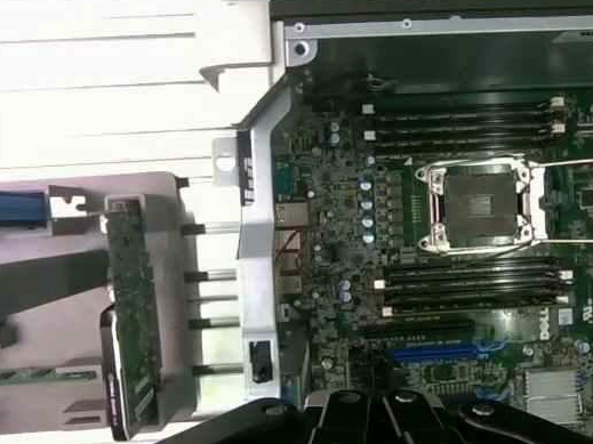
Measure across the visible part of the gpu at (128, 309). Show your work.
True size ≈ 16.4 cm
Opposite edges: (121, 200), (136, 433)
Size in pixels = √((136 - 121)² + (433 - 200)²) = 233 px
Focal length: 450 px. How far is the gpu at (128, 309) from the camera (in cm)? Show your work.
Distance from the camera = focal length × true size / size in pixels = 450 × 16.4 / 233 = 31.7 cm
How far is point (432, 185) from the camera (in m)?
0.358
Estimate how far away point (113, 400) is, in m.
0.297
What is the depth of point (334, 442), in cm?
8.6
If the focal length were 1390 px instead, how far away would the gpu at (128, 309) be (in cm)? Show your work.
Distance from the camera = focal length × true size / size in pixels = 1390 × 16.4 / 233 = 97.8 cm
